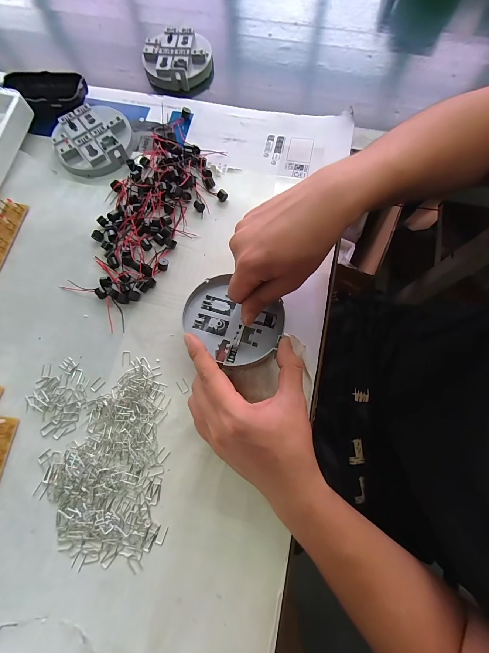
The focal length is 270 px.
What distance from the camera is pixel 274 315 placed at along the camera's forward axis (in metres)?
0.289

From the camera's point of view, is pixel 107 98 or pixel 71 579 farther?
pixel 107 98

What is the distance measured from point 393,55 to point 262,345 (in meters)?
0.798

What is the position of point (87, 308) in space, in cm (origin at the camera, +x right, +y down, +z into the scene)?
(-18.2, -2.0, 31.2)

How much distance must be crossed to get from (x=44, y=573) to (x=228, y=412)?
235 millimetres

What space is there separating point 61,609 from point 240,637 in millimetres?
161

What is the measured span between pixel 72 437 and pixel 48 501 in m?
0.059

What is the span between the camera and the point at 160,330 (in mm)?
304

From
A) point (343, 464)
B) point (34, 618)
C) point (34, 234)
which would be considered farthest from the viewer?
point (343, 464)

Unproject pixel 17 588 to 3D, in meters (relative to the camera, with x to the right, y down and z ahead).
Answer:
(-0.204, 0.236, 0.242)

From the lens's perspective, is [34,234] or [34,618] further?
[34,234]

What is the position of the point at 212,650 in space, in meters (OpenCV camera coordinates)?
(-0.027, 0.276, 0.229)

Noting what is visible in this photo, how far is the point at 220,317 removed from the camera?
0.286 m

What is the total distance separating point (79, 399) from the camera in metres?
0.285

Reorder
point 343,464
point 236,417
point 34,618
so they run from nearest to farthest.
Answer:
point 236,417 → point 34,618 → point 343,464

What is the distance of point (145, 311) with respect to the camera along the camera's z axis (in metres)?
0.310

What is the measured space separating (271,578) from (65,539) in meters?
0.194

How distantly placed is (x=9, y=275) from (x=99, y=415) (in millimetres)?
207

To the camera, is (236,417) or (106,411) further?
(106,411)

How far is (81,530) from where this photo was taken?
9.94 inches

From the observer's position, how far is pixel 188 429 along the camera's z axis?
279 millimetres

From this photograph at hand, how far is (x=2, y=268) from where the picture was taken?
325 millimetres

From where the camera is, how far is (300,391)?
0.790ft
